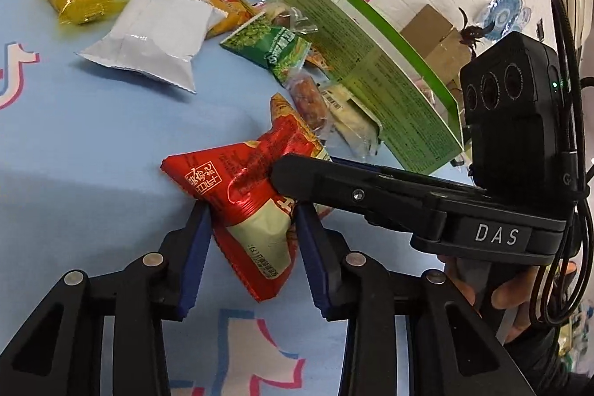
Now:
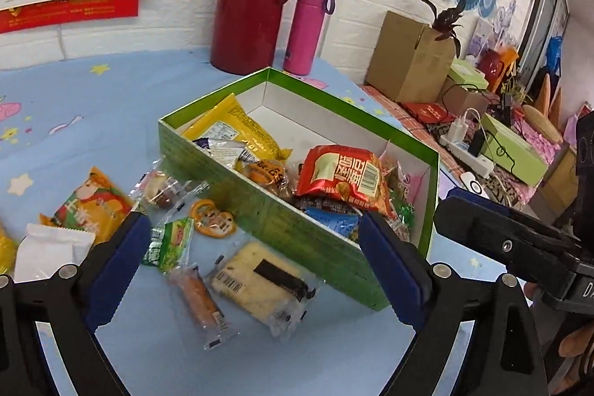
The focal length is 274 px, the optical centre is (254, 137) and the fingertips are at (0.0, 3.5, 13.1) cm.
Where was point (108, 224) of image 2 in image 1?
[231, 17]
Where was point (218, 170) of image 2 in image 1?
[339, 18]
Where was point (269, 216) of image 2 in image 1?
[366, 64]
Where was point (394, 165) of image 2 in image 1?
[429, 90]
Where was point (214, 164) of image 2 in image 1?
[338, 12]
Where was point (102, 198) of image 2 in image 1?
out of view
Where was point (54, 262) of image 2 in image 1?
[189, 12]
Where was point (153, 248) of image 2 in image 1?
[279, 46]
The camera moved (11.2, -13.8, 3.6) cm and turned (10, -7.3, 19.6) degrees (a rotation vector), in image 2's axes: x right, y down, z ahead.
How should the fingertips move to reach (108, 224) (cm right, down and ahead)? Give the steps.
Match in image 1: (231, 17)
Lens distortion: too large to triangulate
Estimated depth ~ 21.4 cm
Right of the camera ~ -13.1 cm
Down from the camera ~ 7.9 cm
Offset = (right, down, depth) - fingertips = (-13.1, 7.9, 21.4) - (0.0, 3.5, 13.1) = (-13.1, 4.4, 8.3) cm
Between the fingers? no
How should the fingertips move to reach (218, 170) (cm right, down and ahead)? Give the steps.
Match in image 1: (339, 18)
Lens distortion: too large to triangulate
Estimated depth ~ 23.5 cm
Right of the camera = (x - centre x) * depth / focal length = (218 - 254) * 23.5 / 274 = -3.1 cm
Down from the camera = (y - centre y) * depth / focal length = (170 - 137) * 23.5 / 274 = 2.8 cm
Offset = (right, down, depth) - fingertips = (-3.1, 2.8, 23.5) - (0.0, 3.5, 13.1) = (-3.1, -0.7, 10.4) cm
Between the fingers? no
